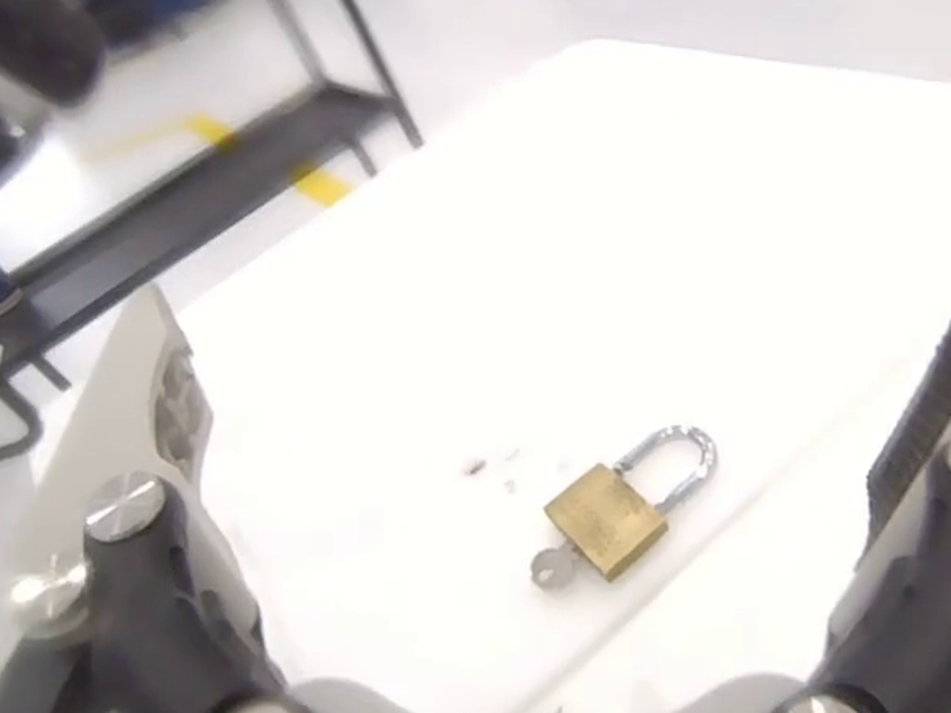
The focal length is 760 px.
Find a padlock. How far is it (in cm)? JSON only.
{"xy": [601, 519], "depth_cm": 32.1}
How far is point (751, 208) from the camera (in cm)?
45.9
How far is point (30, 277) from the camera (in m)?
1.297
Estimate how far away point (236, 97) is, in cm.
308.8
